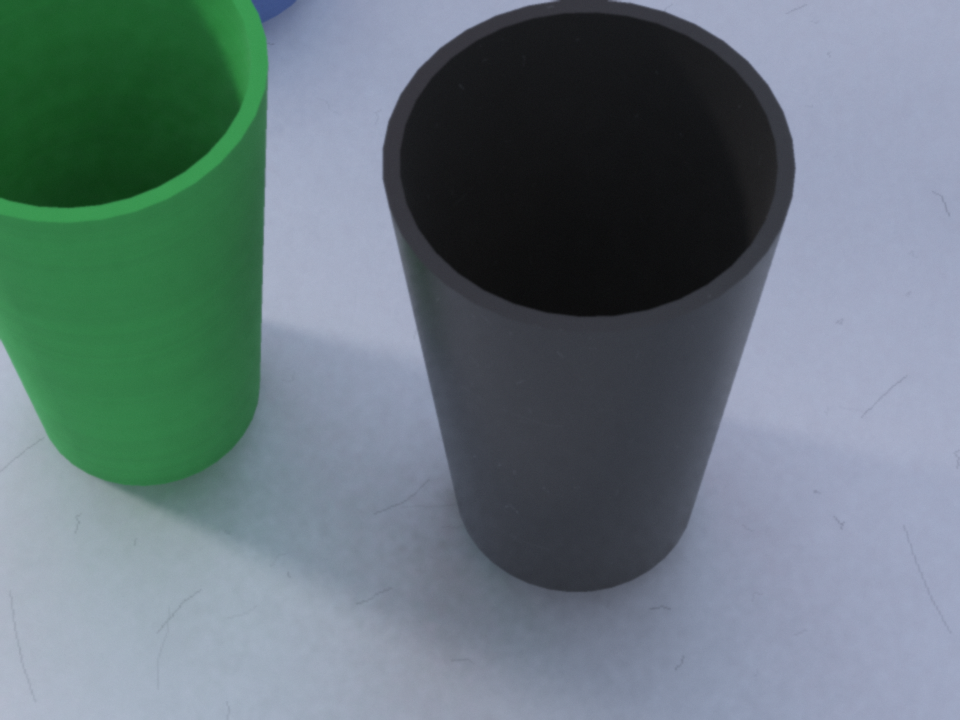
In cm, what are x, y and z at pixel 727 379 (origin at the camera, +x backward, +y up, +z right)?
(-48.1, -0.3, 4.4)

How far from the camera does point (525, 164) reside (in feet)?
1.64

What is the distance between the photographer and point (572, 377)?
0.45 meters

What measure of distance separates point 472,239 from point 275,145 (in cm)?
10.3

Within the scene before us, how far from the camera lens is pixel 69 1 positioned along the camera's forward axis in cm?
49.9

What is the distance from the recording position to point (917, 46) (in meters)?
0.61

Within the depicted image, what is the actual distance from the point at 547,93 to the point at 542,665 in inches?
4.55

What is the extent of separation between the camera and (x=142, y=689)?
0.53m

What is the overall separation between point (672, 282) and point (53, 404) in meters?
0.12

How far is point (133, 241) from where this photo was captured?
463 mm

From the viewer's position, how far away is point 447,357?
0.47 meters

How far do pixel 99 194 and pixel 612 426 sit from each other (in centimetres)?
13.2

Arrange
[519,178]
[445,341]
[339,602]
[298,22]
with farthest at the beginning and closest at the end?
1. [298,22]
2. [339,602]
3. [519,178]
4. [445,341]

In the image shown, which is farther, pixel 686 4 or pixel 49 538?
pixel 686 4

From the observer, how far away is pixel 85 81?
51.6cm

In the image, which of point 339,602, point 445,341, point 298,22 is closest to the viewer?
point 445,341

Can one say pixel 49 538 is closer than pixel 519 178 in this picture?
No

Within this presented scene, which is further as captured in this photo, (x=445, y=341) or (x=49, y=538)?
(x=49, y=538)

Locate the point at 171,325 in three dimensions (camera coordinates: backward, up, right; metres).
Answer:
(-0.494, 0.006, -0.057)

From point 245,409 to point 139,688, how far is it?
6.2 cm

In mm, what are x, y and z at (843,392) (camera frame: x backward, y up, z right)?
(-560, -7, 76)

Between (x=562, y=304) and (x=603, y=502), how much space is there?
54mm

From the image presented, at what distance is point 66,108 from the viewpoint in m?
0.52
